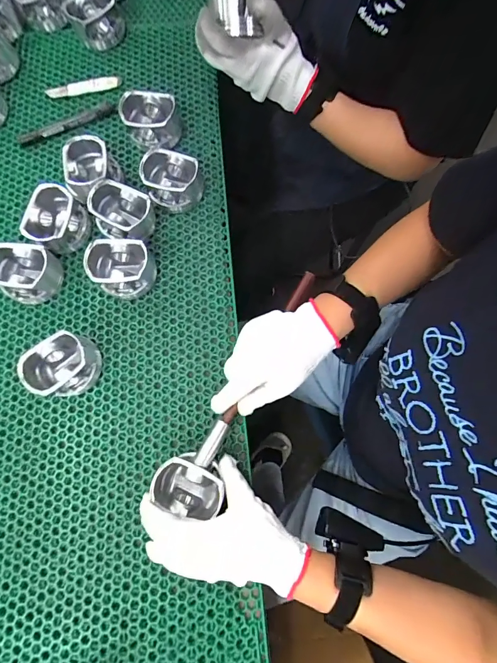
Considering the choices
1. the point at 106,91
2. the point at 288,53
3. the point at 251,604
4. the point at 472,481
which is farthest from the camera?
the point at 106,91

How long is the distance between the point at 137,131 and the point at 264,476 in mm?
740

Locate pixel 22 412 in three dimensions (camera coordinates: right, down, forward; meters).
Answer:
(-0.276, 0.099, 0.440)

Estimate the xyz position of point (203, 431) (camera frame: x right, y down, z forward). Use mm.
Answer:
(-54, 121, 435)

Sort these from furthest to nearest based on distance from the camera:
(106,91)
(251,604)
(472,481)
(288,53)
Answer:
(106,91) → (288,53) → (251,604) → (472,481)

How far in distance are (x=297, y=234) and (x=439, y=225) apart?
1.183 feet

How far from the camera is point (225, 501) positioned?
375mm

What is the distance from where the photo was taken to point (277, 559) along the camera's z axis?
1.171 feet

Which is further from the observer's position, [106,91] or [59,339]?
[106,91]

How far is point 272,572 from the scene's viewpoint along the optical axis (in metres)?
0.357

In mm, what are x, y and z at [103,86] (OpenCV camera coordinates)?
(-219, -369, 542)

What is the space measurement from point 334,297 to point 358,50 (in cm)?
32.6

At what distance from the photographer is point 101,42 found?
1.812 ft

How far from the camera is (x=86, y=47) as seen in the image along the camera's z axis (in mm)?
554

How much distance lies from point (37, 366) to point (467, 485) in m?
0.447

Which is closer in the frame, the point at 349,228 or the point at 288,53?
the point at 288,53

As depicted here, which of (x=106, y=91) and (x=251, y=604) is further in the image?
(x=106, y=91)

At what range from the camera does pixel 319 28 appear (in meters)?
0.770

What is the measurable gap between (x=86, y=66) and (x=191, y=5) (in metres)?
0.199

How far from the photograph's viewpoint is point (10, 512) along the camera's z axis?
0.415 m

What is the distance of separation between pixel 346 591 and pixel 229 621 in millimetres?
138

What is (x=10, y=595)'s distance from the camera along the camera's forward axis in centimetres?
39.5

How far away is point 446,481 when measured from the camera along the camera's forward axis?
0.866ft
